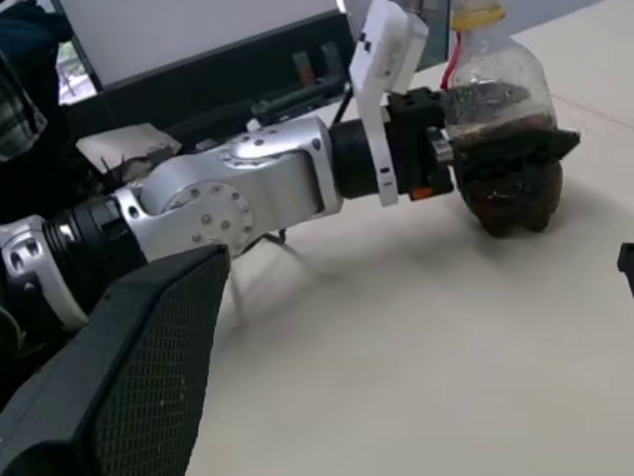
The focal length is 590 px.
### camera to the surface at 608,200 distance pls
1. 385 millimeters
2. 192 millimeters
1.

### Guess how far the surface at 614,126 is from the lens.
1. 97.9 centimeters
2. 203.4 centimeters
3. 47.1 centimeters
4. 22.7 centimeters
3.

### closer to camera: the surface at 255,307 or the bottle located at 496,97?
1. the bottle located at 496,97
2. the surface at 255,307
1.

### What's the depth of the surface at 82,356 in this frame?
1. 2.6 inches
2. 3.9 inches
1.

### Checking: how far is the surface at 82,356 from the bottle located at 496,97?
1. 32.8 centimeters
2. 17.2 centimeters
1.

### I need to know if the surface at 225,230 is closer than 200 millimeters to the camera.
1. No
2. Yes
1.

